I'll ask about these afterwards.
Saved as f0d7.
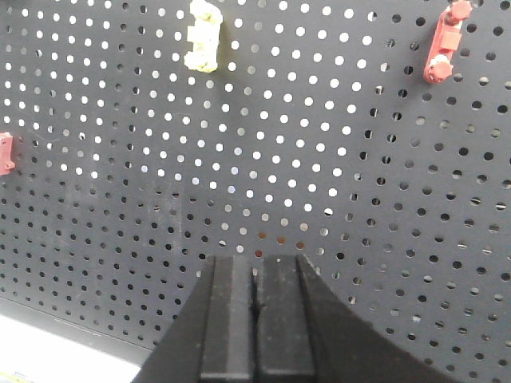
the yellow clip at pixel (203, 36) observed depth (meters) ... 0.284
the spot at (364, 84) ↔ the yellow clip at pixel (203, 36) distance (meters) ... 0.121
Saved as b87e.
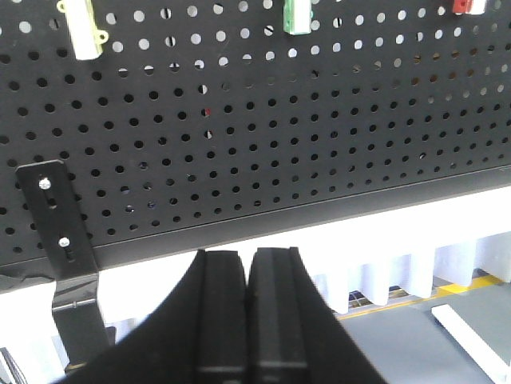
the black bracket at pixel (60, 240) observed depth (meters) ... 0.280
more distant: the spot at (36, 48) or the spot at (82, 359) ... spot at (82, 359)
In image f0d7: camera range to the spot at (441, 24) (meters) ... 0.256
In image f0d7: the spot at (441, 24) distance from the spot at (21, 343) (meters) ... 0.460
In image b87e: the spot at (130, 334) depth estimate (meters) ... 0.071
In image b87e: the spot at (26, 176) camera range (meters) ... 0.258
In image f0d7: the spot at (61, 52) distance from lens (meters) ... 0.352
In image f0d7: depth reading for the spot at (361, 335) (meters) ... 0.073
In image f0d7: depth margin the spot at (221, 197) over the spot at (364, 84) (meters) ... 0.045
